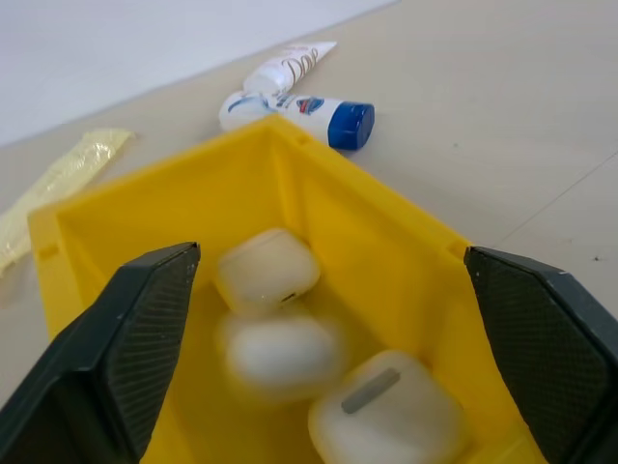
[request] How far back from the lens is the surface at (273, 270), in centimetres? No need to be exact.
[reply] 18 centimetres.
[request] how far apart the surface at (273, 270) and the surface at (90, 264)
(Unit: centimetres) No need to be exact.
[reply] 9 centimetres.
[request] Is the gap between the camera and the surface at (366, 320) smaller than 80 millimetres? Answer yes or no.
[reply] No.
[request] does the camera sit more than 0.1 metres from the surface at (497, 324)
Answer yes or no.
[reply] No.
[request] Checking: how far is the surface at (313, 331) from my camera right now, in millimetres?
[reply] 172 millimetres.
